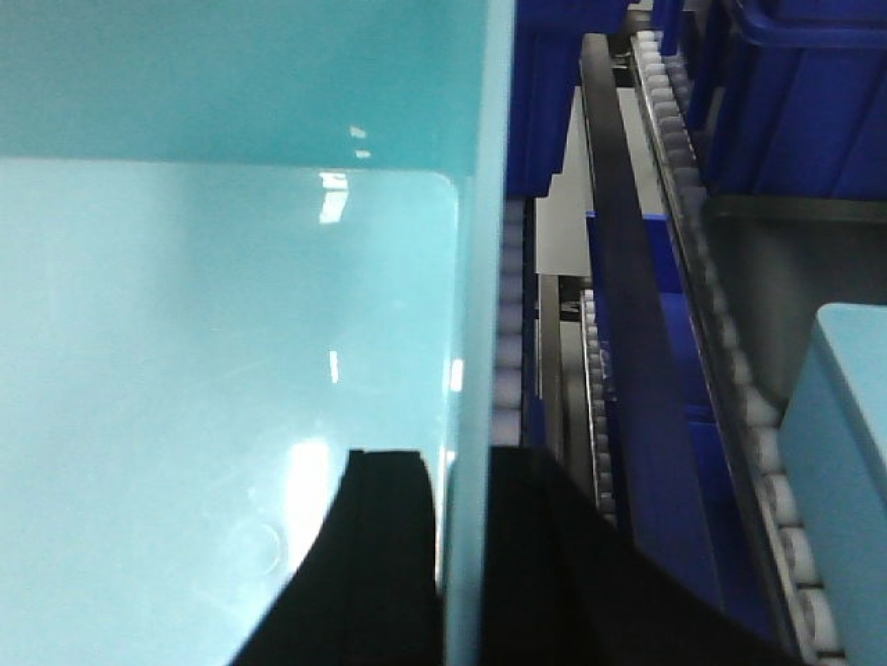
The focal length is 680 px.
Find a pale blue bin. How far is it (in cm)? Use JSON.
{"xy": [833, 433], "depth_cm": 34.2}
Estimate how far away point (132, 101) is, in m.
0.237
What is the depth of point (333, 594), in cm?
7.8
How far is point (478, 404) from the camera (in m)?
0.099
